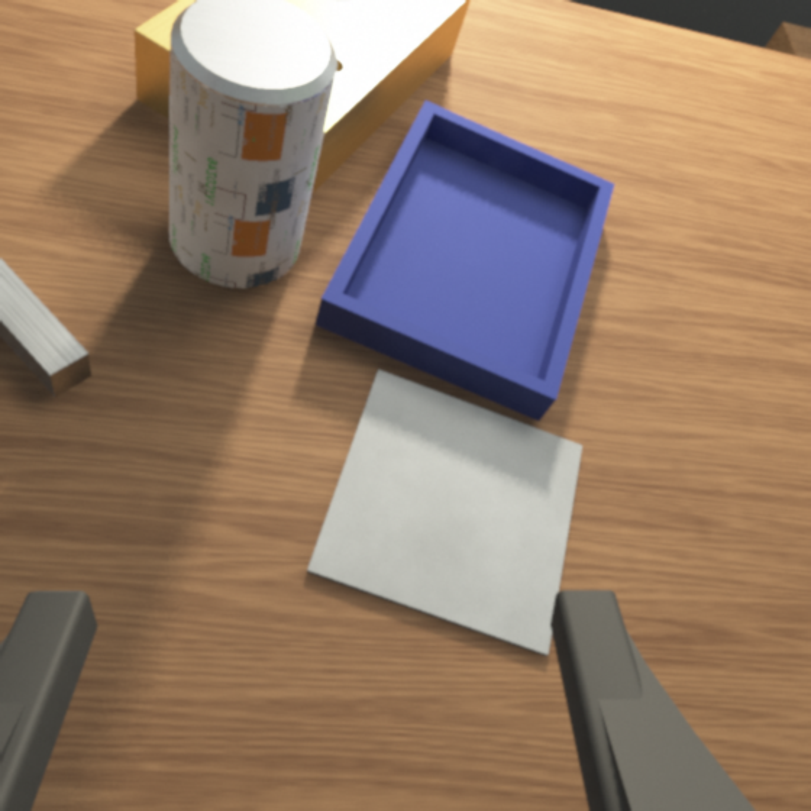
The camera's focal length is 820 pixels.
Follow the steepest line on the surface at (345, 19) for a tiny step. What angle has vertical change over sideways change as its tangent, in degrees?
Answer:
0°
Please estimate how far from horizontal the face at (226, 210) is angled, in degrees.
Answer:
90°
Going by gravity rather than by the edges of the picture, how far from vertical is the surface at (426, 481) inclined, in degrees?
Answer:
90°
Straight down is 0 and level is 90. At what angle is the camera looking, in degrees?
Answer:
34°
